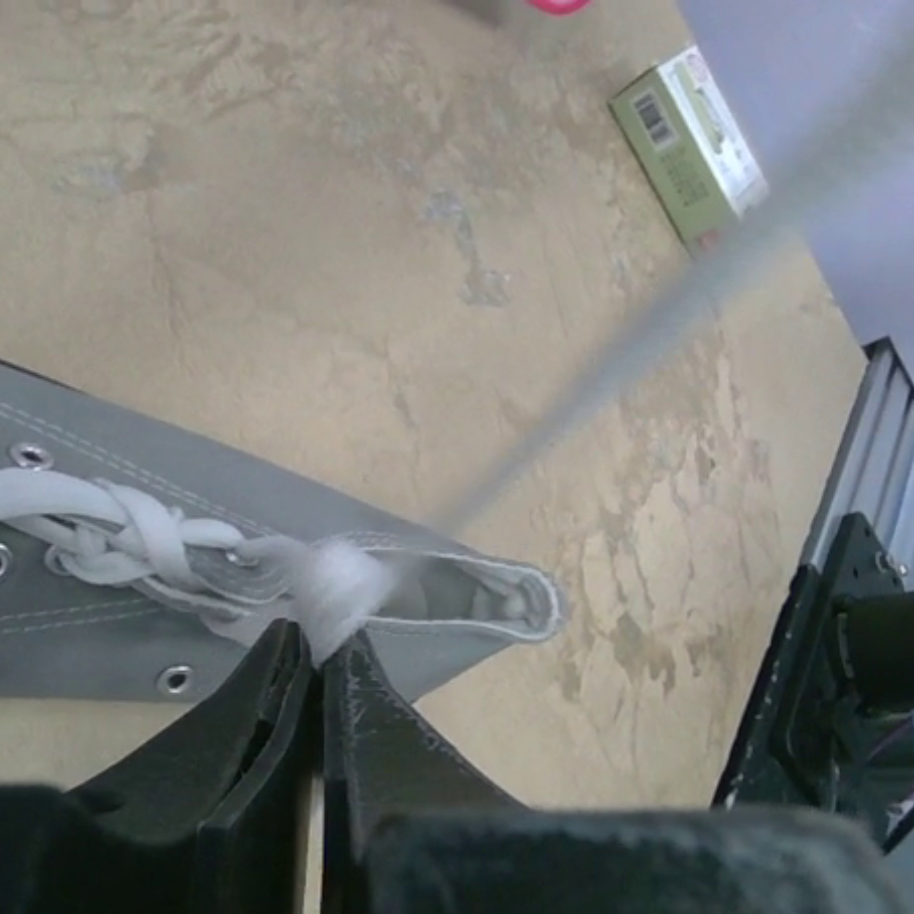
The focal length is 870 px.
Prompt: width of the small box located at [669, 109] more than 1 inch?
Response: Yep

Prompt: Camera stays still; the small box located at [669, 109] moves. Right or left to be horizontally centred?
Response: Left

